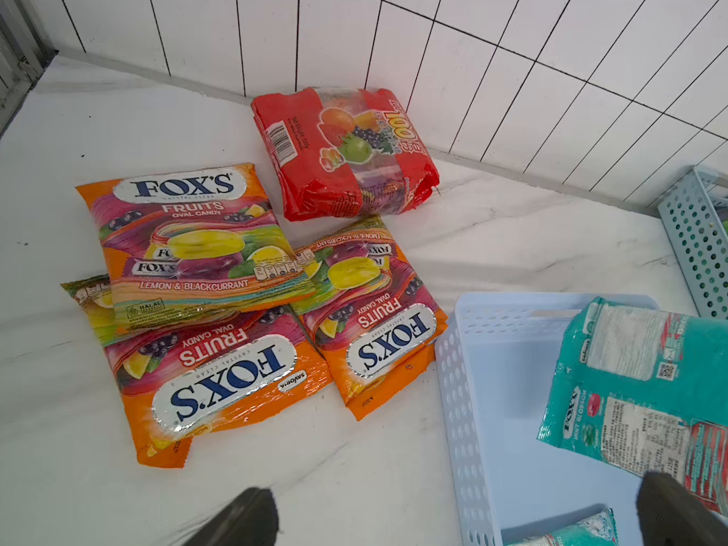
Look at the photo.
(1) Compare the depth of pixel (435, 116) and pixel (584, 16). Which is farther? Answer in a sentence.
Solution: Between pixel (435, 116) and pixel (584, 16), the one lying at greater depth is pixel (435, 116).
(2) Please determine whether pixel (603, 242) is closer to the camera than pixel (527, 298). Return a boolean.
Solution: false
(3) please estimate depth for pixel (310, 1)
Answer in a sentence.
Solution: The camera is separated from pixel (310, 1) by 388 mm.
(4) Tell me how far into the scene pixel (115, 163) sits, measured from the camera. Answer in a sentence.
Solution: The distance between the lens and pixel (115, 163) is 396 mm.
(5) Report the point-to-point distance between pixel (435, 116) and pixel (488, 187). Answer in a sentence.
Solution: From pixel (435, 116) to pixel (488, 187) it is 115 mm.
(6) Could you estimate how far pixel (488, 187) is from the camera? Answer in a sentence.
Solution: Relative to the camera, pixel (488, 187) sits at a depth of 496 mm.
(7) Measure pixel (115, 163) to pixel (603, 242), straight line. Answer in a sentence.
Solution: Taking depth into account, pixel (115, 163) and pixel (603, 242) are 600 mm apart.
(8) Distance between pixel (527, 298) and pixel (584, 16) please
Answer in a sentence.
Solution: The direct distance between pixel (527, 298) and pixel (584, 16) works out to 281 mm.
